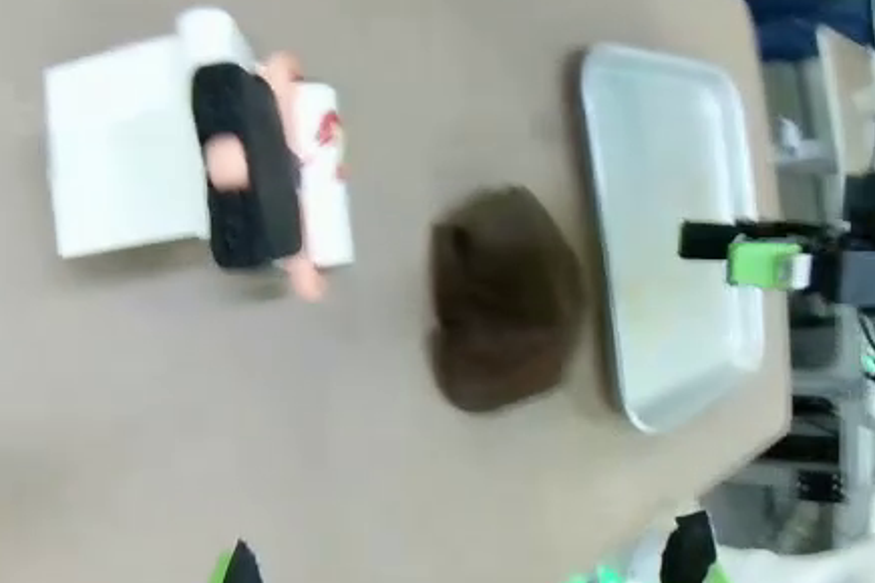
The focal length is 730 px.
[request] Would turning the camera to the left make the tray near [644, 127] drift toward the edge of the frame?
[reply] Yes.
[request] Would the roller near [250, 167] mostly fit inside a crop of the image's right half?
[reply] No.
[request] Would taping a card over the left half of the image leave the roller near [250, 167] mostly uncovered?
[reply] No.
